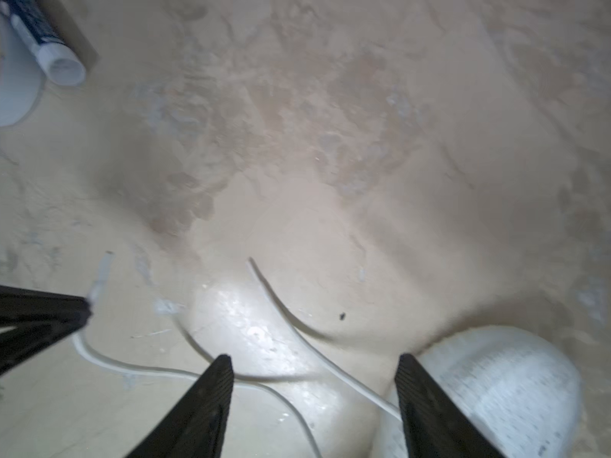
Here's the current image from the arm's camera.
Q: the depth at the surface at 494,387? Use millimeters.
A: 136 millimeters
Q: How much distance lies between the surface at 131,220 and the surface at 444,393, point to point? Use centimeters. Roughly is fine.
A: 24 centimeters
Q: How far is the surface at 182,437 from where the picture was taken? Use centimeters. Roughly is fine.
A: 6 centimeters
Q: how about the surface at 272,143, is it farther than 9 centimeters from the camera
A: yes
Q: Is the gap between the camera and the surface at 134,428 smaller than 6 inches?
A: no
